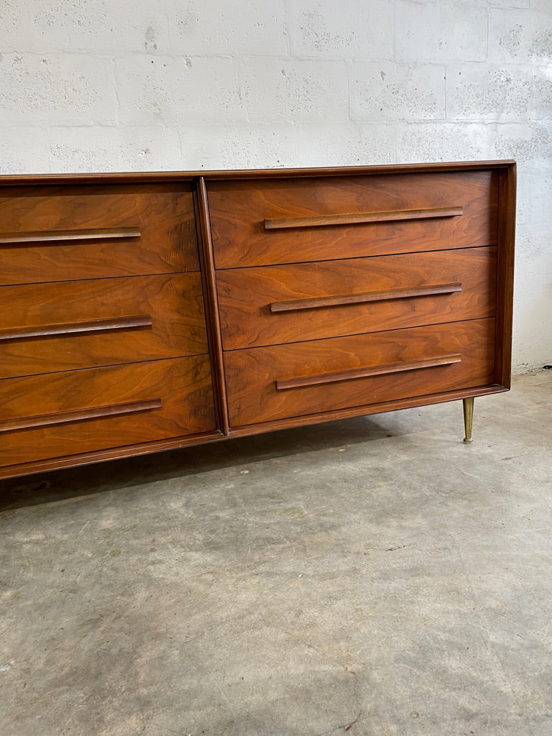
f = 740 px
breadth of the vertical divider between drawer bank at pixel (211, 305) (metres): 0.03
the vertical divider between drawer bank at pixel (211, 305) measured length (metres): 0.62
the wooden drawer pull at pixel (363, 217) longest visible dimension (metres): 0.49
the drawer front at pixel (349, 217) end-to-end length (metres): 0.70
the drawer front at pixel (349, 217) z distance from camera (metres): 1.82
